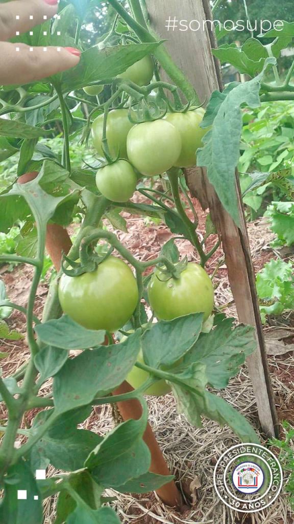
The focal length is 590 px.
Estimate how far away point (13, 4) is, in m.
0.44
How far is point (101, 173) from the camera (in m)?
0.51
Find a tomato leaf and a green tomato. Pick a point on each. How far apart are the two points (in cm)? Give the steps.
Tomato leaf: pixel (227, 139), depth ≈ 43.3 cm
Green tomato: pixel (100, 296), depth ≈ 45.4 cm
Difference in the image plane ≈ 14.9 cm
Depth difference = 45.4 - 43.3 = 2.1 cm
Distance = √(difference in the image plane² + depth difference²) = √(14.9² + 2.1²) = 15.0 cm
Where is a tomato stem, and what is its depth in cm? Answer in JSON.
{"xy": [184, 216], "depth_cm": 61.2}
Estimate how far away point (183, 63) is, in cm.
55.3
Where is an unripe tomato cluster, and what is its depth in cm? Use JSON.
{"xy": [119, 184], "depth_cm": 50.7}
